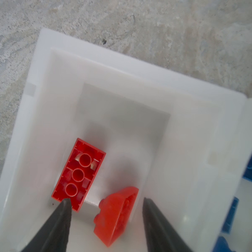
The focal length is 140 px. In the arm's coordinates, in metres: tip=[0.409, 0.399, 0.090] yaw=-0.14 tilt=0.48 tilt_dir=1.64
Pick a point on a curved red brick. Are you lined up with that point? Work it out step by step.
Curved red brick: pixel (116, 216)
Spot straight below the gripper: (111, 172)
Gap right in the picture ≈ 0.006 m
Gap up in the picture ≈ -0.025 m
Picture right, in the arm's axes = (cos(yaw), sin(yaw)) = (cos(-0.14), sin(-0.14)) = (0.990, -0.140)
Picture up, in the arm's axes = (-sin(yaw), cos(yaw)) = (0.140, 0.990)
Move = gap right × picture right + gap up × picture up = 0.006 × (0.990, -0.140) + (-0.025) × (0.140, 0.990) = (0.002, -0.026) m
Target = tip + move = (0.409, 0.399) + (0.002, -0.026) = (0.411, 0.373) m
Distance to move = √(0.002² + (-0.026)²) = 0.026 m
Lined up (within 0.02 m)? 0.026 ≥ 0.02, so no
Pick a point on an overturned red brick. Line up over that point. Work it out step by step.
Overturned red brick: pixel (78, 174)
Spot straight below the gripper: (111, 172)
Gap right in the picture ≈ -0.033 m
Gap up in the picture ≈ 0.004 m
Picture right, in the arm's axes = (cos(yaw), sin(yaw)) = (cos(-0.14), sin(-0.14)) = (0.990, -0.140)
Picture up, in the arm's axes = (-sin(yaw), cos(yaw)) = (0.140, 0.990)
Move = gap right × picture right + gap up × picture up = -0.033 × (0.990, -0.140) + 0.004 × (0.140, 0.990) = (-0.032, 0.009) m
Target = tip + move = (0.409, 0.399) + (-0.032, 0.009) = (0.377, 0.408) m
Distance to move = √((-0.032)² + 0.009²) = 0.033 m
Already lined up (within 0.02 m)? 0.033 ≥ 0.02, so no
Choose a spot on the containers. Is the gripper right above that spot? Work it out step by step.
Containers: pixel (37, 92)
Spot straight below the gripper: (111, 172)
Gap right in the picture ≈ -0.040 m
Gap up in the picture ≈ 0.069 m
Picture right, in the arm's axes = (cos(yaw), sin(yaw)) = (cos(-0.14), sin(-0.14)) = (0.990, -0.140)
Picture up, in the arm's axes = (-sin(yaw), cos(yaw)) = (0.140, 0.990)
Move = gap right × picture right + gap up × picture up = -0.040 × (0.990, -0.140) + 0.069 × (0.140, 0.990) = (-0.030, 0.074) m
Target = tip + move = (0.409, 0.399) + (-0.030, 0.074) = (0.379, 0.473) m
Distance to move = √((-0.030)² + 0.074²) = 0.080 m
Lined up (within 0.02 m)? 0.080 ≥ 0.02, so no
